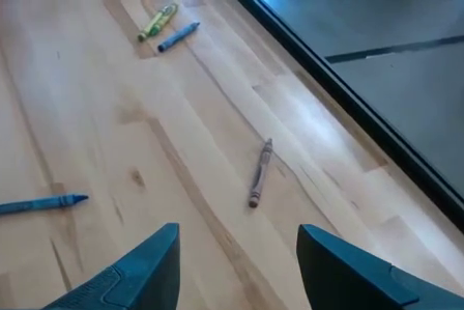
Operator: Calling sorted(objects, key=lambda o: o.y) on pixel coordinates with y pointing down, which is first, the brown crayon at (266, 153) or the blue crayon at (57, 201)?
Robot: The brown crayon
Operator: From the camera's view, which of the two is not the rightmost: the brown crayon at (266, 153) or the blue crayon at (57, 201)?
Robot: The blue crayon
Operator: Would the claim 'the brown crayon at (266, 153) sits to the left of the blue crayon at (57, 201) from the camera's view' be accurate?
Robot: No
